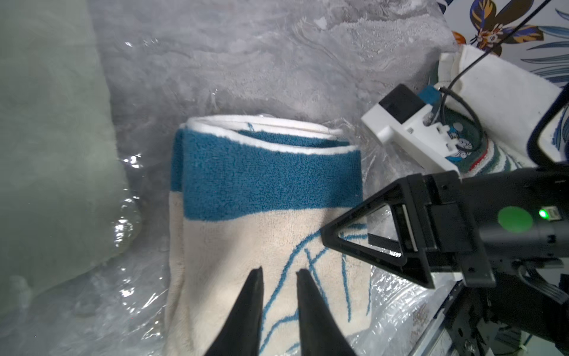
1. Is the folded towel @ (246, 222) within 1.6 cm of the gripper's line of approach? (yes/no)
No.
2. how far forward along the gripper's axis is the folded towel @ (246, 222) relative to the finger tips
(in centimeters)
6.2
